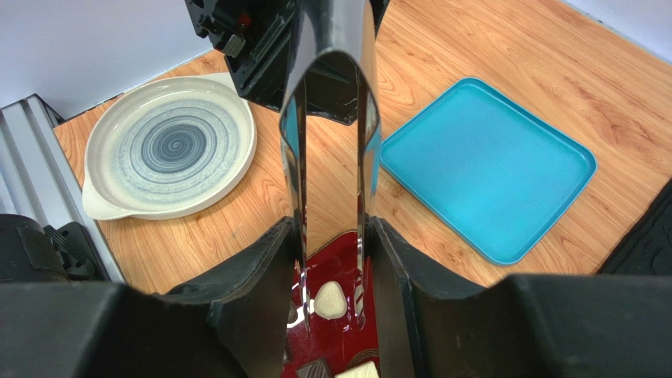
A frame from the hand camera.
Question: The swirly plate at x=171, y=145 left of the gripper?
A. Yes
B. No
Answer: A

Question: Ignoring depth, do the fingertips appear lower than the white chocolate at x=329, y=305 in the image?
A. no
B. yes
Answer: A

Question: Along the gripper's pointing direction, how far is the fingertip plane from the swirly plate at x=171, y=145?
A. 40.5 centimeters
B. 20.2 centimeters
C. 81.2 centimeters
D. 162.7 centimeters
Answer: B

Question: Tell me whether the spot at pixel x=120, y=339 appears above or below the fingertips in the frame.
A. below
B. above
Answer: A

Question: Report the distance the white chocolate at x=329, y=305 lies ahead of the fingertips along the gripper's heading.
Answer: 2.8 centimeters

